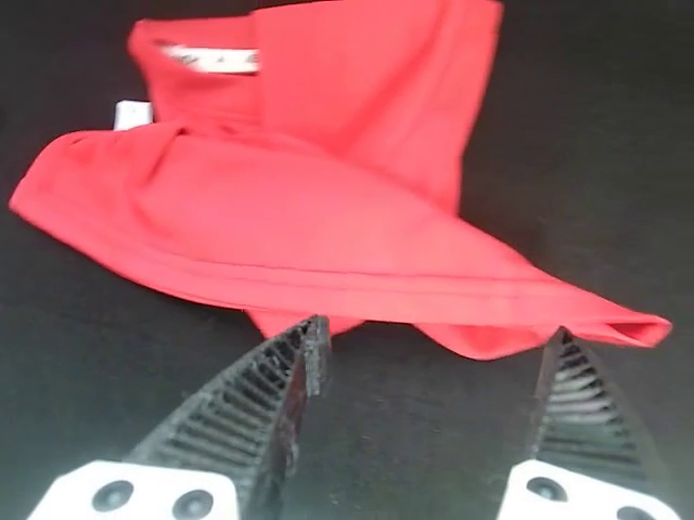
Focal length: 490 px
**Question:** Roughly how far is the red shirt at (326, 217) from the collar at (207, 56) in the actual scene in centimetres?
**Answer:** 11.5 cm

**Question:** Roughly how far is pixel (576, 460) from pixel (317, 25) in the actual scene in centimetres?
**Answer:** 22.7 cm

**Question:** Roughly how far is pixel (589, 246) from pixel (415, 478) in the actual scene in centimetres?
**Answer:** 14.3 cm

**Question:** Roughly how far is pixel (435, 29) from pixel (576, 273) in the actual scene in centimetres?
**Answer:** 13.9 cm

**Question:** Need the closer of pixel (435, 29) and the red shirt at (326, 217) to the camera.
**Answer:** The red shirt at (326, 217)

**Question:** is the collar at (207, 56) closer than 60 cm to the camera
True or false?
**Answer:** True

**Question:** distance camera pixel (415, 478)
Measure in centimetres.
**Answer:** 24.5 cm

